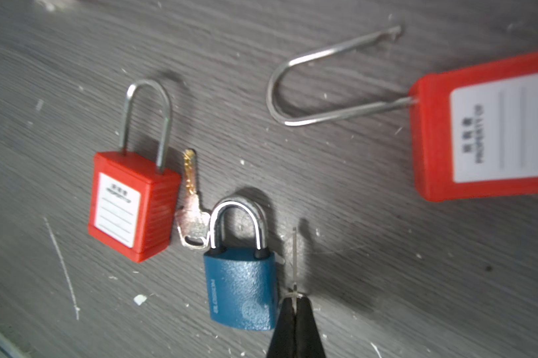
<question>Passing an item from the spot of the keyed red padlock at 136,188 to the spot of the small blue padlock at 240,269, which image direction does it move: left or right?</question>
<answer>Right.</answer>
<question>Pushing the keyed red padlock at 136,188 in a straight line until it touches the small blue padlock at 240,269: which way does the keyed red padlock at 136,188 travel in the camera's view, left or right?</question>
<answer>Right.</answer>
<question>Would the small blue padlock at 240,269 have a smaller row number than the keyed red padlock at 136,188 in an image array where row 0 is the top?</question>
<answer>No.</answer>
